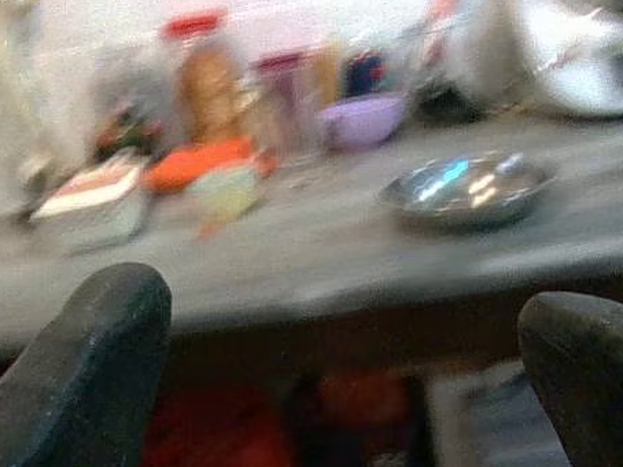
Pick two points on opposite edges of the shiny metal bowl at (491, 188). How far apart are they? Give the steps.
Physical size: about 15.3 cm
Opposite edges: (388, 205), (552, 178)
Apparent size = sqrt((552 - 388)^2 + (205 - 178)^2) = 166 px
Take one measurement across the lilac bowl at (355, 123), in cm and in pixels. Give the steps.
Physical size: about 13.6 cm
Opposite edges: (321, 131), (403, 114)
Apparent size = sqrt((403 - 321)^2 + (131 - 114)^2) = 84 px
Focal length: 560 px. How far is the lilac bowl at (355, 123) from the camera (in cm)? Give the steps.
Depth = focal length * physical size / apparent size = 560 * 13.6 / 84 = 90.7 cm
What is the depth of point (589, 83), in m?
0.760
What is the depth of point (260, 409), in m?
0.827
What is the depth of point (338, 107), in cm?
95.6
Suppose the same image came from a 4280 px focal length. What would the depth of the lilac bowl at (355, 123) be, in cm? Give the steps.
Depth = focal length * physical size / apparent size = 4280 * 13.6 / 84 = 693.0 cm
